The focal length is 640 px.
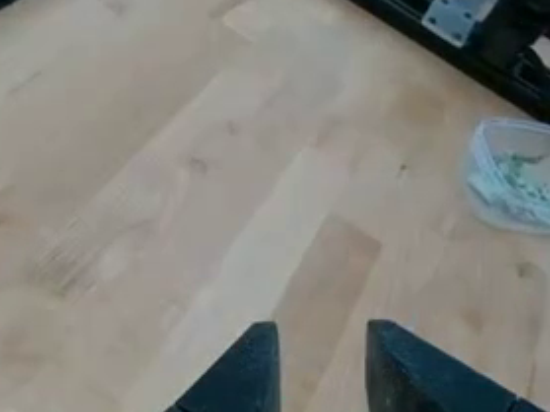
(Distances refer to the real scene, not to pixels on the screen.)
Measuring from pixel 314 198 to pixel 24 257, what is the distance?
0.716ft

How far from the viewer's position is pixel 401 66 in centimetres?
65.1

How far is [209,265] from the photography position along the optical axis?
0.421 meters

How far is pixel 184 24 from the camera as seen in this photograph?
1.848ft

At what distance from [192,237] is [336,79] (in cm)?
24.5

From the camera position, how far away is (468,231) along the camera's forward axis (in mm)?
539

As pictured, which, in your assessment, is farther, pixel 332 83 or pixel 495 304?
pixel 332 83

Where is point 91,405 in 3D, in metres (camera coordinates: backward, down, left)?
(-0.337, 0.107, 0.099)

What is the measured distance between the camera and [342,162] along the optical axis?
53.1 cm

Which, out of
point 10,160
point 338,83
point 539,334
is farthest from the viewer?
point 338,83

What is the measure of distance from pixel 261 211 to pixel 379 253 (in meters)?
0.096

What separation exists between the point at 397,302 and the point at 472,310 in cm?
6.5

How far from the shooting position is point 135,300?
0.385 m

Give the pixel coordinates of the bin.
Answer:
(527,182)

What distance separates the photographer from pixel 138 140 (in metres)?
0.463

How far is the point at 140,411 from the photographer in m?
0.344

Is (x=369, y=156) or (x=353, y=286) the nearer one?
(x=353, y=286)

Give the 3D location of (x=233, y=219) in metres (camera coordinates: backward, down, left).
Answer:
(-0.452, 0.010, 0.030)
